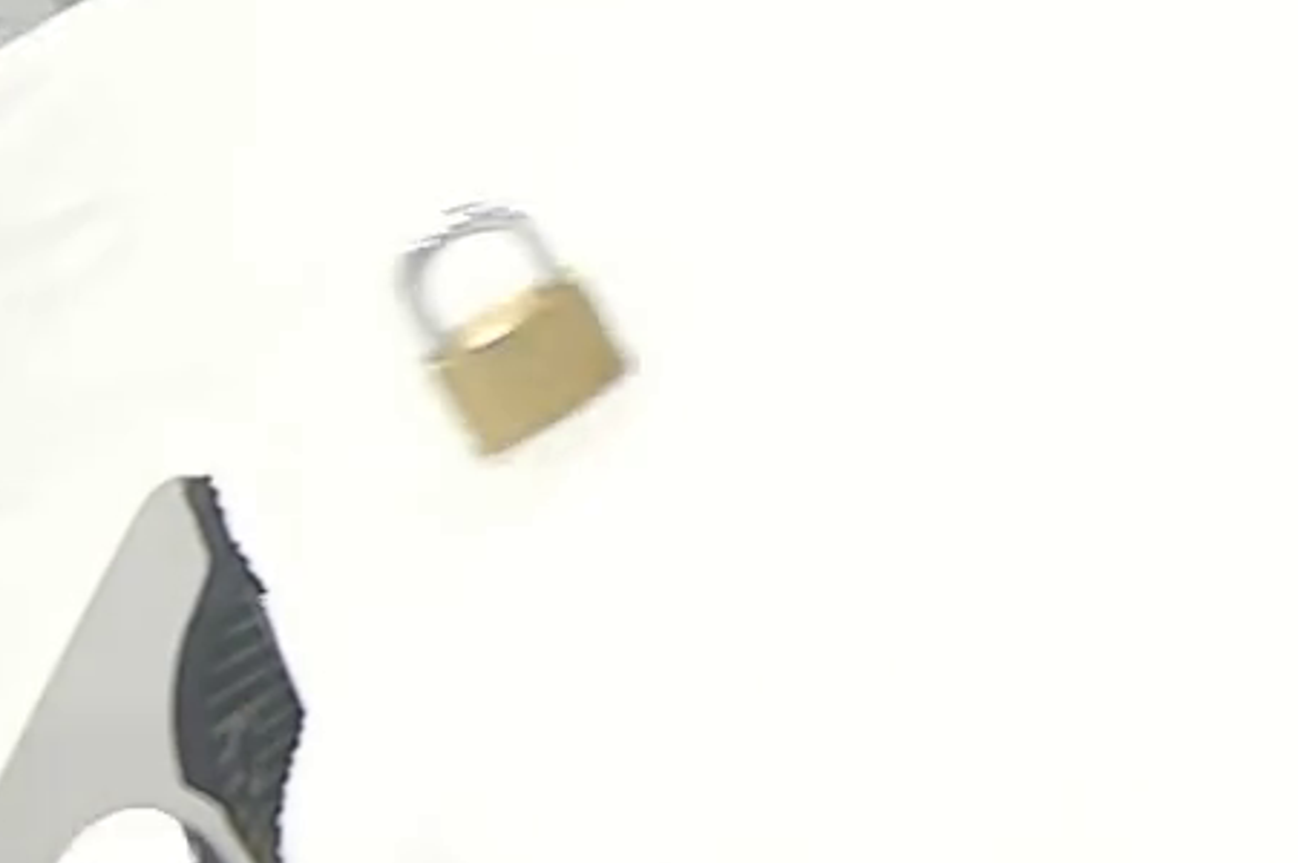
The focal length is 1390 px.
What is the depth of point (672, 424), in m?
0.330
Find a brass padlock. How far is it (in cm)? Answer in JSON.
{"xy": [533, 358], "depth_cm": 33.5}
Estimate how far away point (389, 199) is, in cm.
42.8
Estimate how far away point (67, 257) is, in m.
0.453
